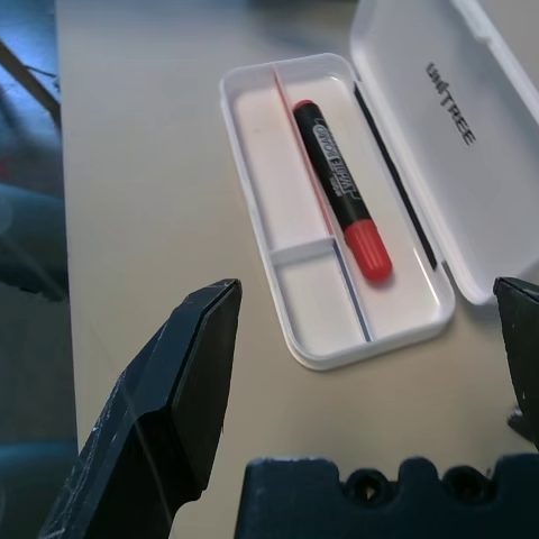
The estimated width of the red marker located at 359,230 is 1.7 cm.
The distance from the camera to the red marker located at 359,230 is 23.4 cm.
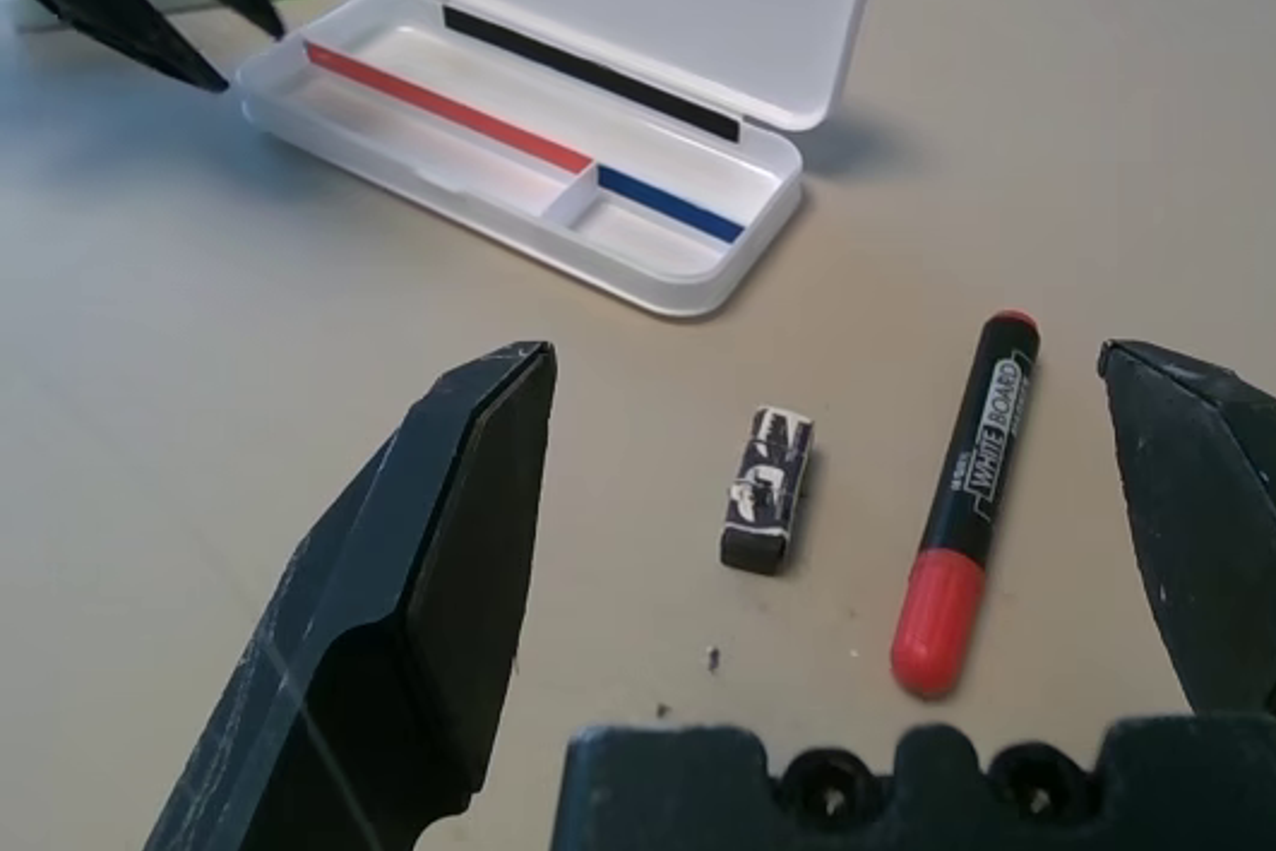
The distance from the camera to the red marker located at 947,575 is 22.9 cm.
